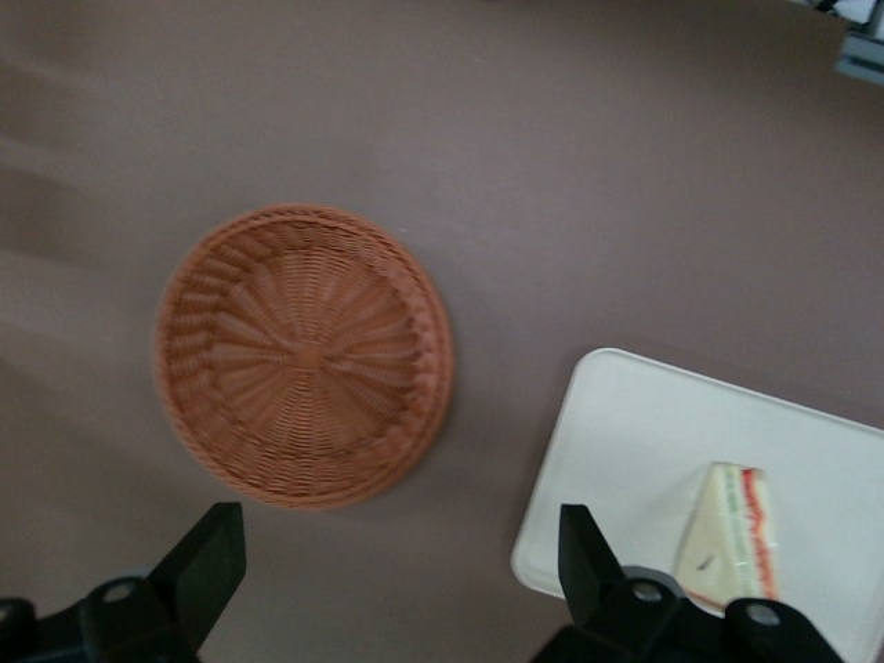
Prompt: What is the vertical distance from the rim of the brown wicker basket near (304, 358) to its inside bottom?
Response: 4.8 cm

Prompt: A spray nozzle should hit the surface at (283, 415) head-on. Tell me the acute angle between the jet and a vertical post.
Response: 6°

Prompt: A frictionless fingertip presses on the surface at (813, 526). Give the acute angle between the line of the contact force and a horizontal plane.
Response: 90°

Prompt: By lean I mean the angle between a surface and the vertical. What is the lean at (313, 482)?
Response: 42°

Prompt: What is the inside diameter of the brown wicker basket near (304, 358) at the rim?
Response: 27.5 cm

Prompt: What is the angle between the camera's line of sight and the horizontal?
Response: 84°

